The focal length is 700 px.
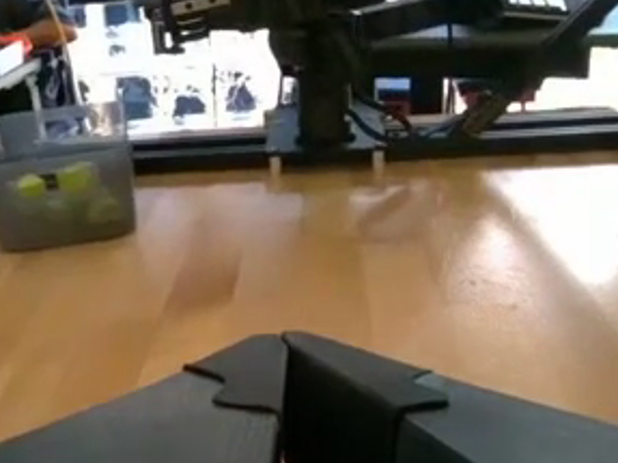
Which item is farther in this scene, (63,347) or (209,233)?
(209,233)

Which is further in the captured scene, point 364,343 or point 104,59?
point 104,59

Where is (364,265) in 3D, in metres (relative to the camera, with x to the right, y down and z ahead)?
(0.039, 0.025, 0.514)

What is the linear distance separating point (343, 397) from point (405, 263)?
43.7cm

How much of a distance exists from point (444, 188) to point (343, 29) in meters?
0.191

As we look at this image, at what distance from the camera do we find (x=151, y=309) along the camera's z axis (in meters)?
0.473

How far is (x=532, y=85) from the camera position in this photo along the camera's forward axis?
733 millimetres

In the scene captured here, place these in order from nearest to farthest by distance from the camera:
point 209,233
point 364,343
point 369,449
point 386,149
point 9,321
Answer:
1. point 369,449
2. point 364,343
3. point 9,321
4. point 209,233
5. point 386,149

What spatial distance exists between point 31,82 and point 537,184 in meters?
1.710

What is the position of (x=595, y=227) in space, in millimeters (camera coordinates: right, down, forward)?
(212, -3, 554)

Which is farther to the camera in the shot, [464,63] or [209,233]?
[464,63]

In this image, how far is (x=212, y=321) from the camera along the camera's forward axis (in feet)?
1.483

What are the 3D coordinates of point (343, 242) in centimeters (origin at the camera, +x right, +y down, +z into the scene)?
(2.5, 0.9, 55.3)

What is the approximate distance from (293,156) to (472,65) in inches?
11.78

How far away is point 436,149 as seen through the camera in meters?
0.735

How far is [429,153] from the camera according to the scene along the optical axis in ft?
2.410

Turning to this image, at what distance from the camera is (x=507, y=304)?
452 mm

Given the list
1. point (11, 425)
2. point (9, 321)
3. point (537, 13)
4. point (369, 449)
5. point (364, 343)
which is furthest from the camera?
point (537, 13)

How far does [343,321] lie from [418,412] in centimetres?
37.4

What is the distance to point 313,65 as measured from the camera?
2.331ft

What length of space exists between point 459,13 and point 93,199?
49.1 cm

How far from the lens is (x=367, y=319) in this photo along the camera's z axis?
0.442 m

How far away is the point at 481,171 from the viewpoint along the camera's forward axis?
2.268ft
